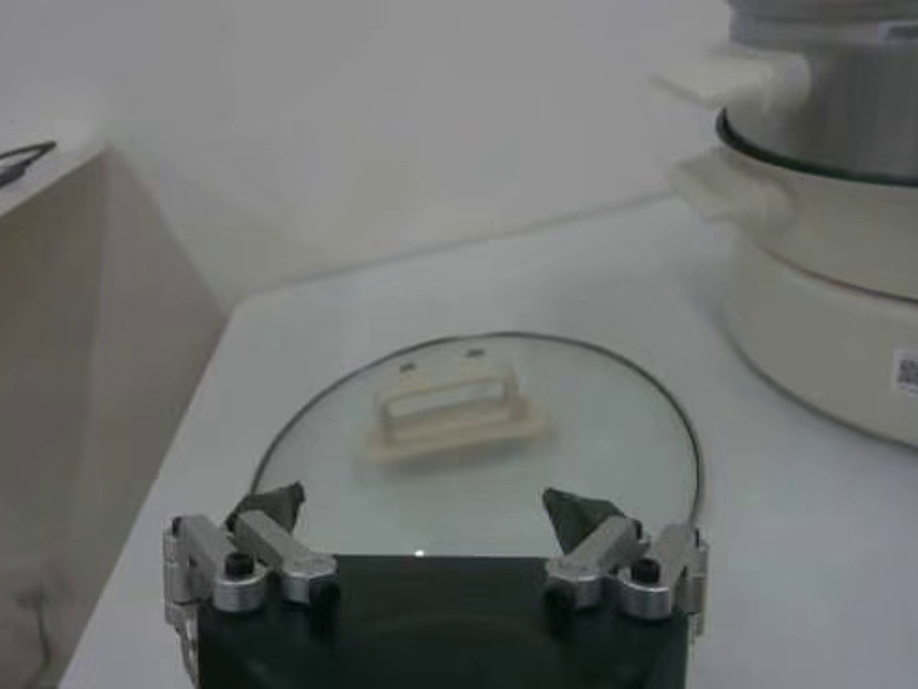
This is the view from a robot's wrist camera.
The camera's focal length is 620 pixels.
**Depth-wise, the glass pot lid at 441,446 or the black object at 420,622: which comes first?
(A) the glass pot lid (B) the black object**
(B)

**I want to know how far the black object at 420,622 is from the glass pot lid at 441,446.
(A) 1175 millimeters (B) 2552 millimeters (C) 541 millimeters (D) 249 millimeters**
(D)

